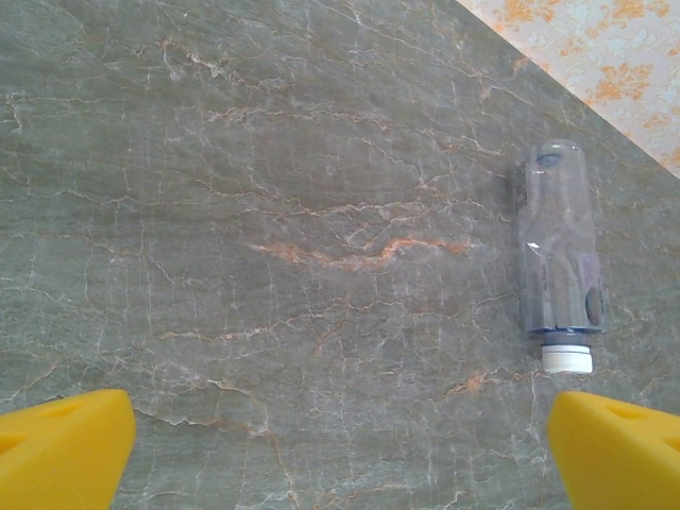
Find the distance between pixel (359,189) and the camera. 29.2 centimetres
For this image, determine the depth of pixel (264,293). 24.3 centimetres
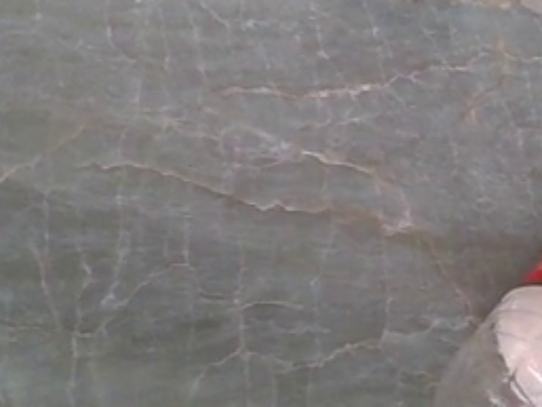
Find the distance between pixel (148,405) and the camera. 22.5 centimetres
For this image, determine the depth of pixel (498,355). 19.9 centimetres
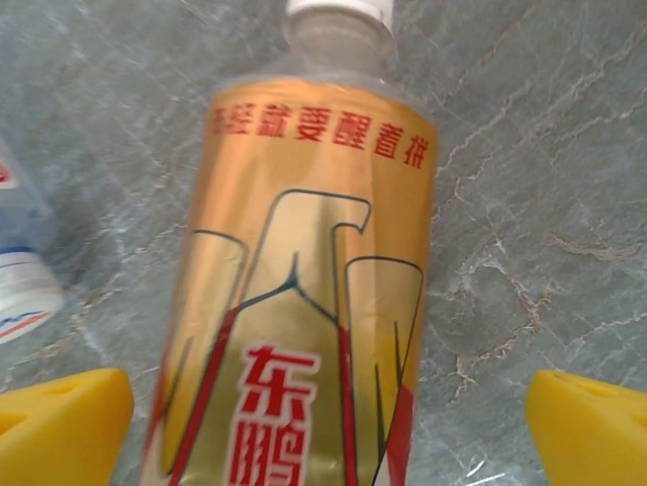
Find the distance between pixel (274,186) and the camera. 8.2 centimetres
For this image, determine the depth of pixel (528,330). 13.3 centimetres
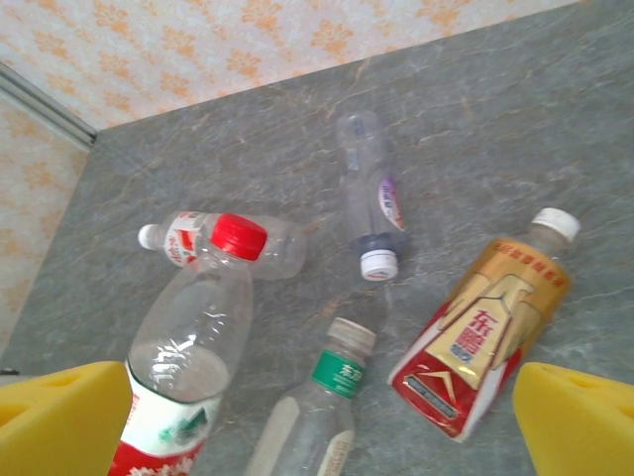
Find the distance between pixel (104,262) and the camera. 57.5 centimetres
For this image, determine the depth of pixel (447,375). 26.0 centimetres
